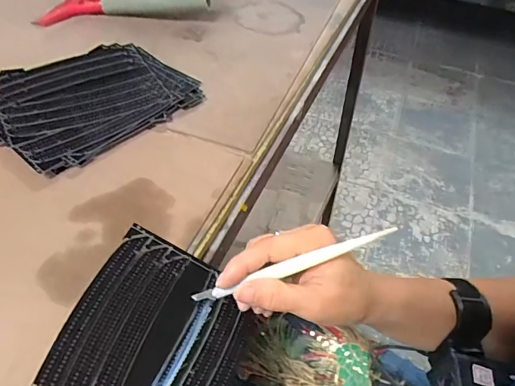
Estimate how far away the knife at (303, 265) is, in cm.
29.7
